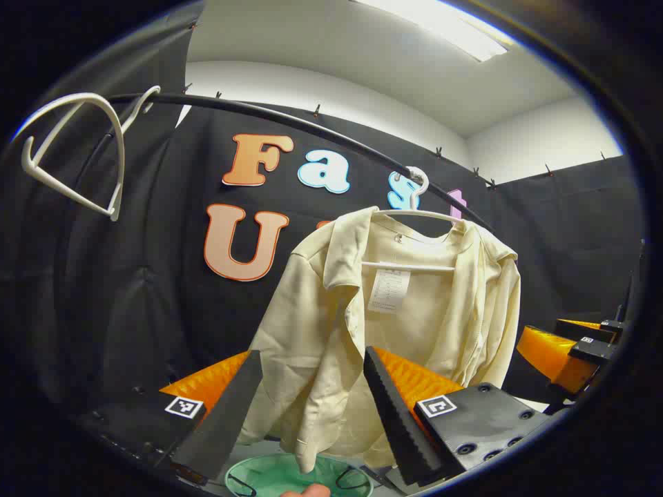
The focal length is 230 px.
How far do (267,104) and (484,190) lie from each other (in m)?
1.325

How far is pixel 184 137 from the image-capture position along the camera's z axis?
2.410 ft

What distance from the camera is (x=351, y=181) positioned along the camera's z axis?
35.74 inches

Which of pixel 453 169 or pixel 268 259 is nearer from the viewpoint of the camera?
pixel 268 259

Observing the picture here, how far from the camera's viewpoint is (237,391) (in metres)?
0.083

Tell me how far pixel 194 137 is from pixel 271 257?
2.458ft

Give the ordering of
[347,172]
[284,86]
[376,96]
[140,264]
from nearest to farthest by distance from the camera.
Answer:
[140,264] < [347,172] < [284,86] < [376,96]

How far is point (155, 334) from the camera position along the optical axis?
1.948ft

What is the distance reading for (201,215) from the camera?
74.1 cm

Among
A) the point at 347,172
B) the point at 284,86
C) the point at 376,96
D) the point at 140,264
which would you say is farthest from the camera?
the point at 376,96

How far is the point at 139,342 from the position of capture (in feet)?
1.637

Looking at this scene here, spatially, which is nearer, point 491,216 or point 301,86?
point 491,216

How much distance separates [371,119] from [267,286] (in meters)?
1.769

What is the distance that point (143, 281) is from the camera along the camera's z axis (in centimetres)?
59.8

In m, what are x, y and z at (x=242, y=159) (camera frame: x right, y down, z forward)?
(-0.368, -0.430, 0.803)

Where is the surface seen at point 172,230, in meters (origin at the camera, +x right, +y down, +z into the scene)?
(-0.624, -0.082, 0.704)

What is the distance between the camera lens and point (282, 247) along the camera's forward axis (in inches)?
31.22

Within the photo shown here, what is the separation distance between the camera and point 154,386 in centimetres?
48.2

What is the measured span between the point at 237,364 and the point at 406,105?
272.6cm

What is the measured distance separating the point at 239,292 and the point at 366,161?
839mm

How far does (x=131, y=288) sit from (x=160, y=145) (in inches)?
27.86

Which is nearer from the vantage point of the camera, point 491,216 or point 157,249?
point 157,249

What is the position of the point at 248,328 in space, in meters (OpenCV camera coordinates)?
(-0.296, 0.329, 0.709)
